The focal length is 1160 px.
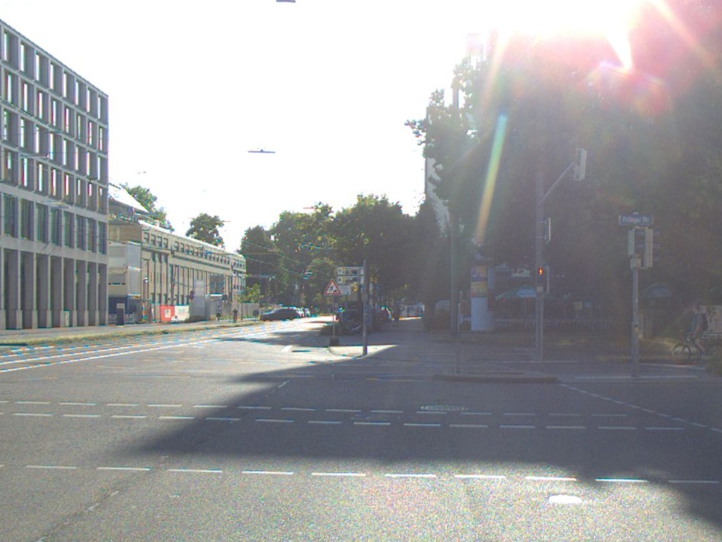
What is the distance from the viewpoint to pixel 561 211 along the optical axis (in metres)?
44.0

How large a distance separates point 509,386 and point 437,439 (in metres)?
8.79

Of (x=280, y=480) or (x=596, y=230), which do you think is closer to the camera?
(x=280, y=480)

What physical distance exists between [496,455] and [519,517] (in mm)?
3843

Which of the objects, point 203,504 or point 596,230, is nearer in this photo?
point 203,504

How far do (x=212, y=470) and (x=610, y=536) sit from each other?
179 inches

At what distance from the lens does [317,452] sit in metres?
13.0

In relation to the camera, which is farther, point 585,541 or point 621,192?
point 621,192

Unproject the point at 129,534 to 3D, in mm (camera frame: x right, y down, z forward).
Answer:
(-1631, 1771, 8246)

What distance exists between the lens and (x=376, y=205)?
76.2 meters

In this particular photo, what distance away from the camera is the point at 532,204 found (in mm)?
45344

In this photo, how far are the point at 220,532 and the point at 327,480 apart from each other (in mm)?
2798

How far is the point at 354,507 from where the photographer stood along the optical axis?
30.9 ft

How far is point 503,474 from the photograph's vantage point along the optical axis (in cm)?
1130

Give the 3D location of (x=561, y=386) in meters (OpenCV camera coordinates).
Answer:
(3.98, 2.20, 22.72)

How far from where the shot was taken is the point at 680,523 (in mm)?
8745

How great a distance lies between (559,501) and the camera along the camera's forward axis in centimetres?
970

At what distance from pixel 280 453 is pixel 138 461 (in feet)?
5.26

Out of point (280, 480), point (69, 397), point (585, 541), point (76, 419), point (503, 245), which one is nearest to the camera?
point (585, 541)

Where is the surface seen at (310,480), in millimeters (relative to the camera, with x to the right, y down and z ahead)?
(-467, 1871, 10860)

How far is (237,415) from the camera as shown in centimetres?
1706

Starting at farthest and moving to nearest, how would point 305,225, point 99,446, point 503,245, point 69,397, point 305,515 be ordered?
point 305,225
point 503,245
point 69,397
point 99,446
point 305,515

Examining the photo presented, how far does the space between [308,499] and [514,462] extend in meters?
3.23
